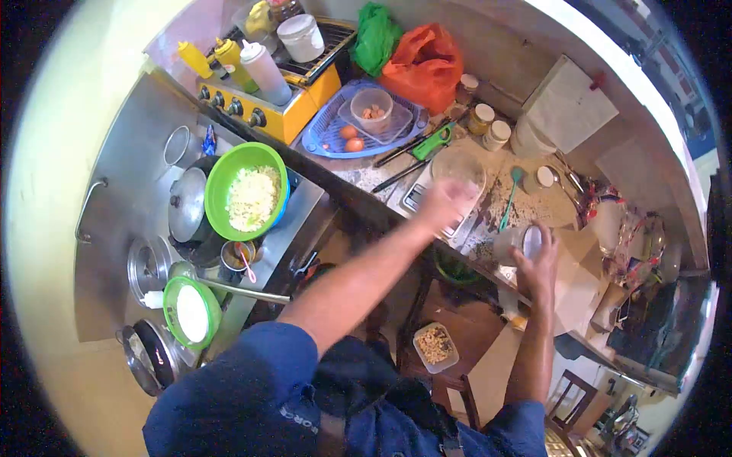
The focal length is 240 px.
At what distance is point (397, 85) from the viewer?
0.468m

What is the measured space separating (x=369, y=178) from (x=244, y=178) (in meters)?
0.347

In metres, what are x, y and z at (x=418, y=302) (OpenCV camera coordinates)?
(0.201, 0.289, 0.864)

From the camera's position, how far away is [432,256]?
850 millimetres

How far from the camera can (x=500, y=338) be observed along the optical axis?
1.462 metres

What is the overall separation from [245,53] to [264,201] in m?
0.362

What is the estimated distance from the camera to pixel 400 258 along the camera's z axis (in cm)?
35.7

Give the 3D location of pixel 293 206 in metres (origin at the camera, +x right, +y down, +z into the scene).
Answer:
(-0.195, -0.056, 0.607)

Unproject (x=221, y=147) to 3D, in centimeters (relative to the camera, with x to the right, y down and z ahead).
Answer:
(-52.9, -29.3, 70.9)

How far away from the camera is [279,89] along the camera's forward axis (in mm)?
454

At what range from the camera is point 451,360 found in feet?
2.717

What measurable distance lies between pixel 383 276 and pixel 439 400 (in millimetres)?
616

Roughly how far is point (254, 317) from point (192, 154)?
0.621 m

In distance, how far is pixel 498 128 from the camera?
1.788 feet

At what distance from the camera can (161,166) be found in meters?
0.693

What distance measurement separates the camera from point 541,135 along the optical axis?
16.48 inches

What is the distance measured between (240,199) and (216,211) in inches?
3.20

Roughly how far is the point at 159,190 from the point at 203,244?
0.446 m
